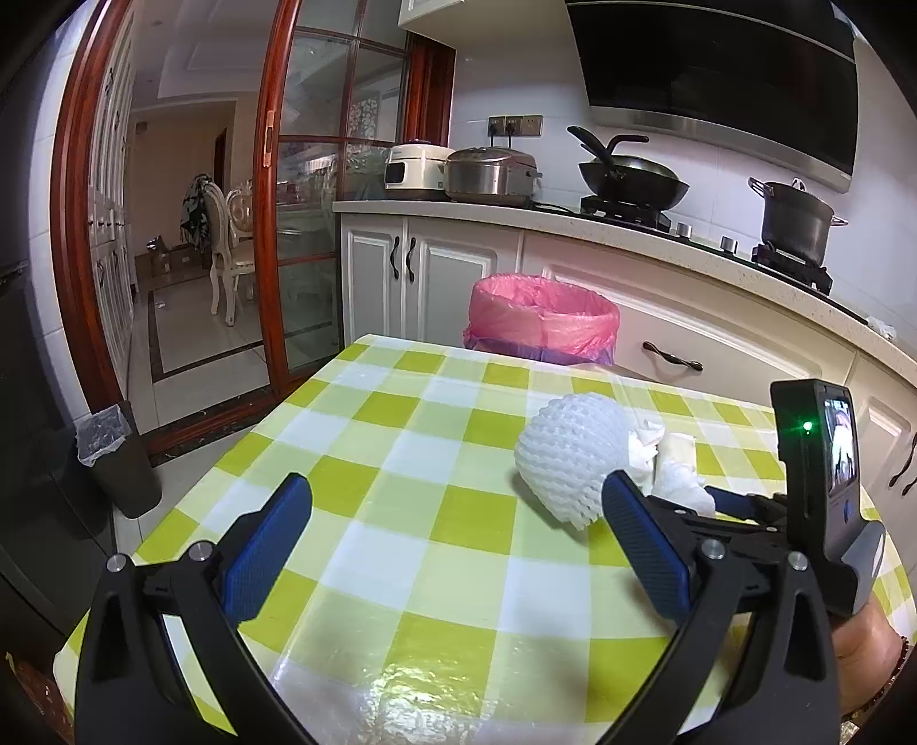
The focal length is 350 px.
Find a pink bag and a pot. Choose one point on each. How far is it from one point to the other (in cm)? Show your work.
Pink bag: at (523, 316), depth ≈ 47.2 cm
Pot: at (631, 179), depth ≈ 64.9 cm
Gap in the image plane ≈ 48.4 cm
Depth gap = 64.9 − 47.2 = 17.7 cm
Distance = √(gap in the image plane² + depth gap²) = √(48.4² + 17.7²) = 51.5 cm
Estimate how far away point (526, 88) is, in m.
1.038
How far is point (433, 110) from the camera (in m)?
1.293
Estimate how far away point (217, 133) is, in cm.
332.2
